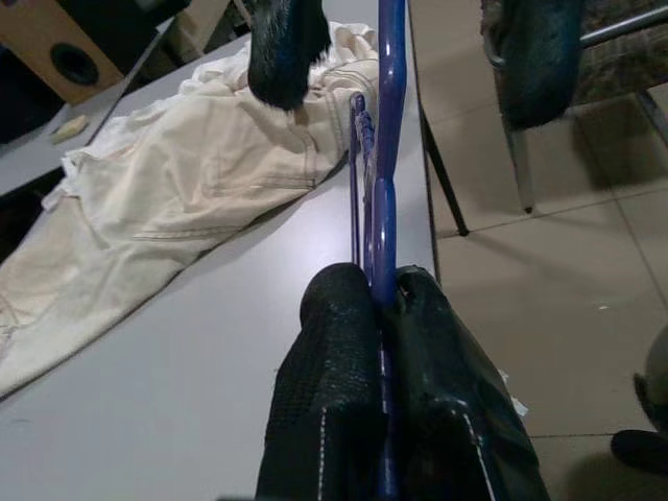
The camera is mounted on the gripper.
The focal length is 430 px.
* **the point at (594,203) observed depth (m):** 1.068
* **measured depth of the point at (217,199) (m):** 0.464
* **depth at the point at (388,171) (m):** 0.081
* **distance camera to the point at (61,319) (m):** 0.518
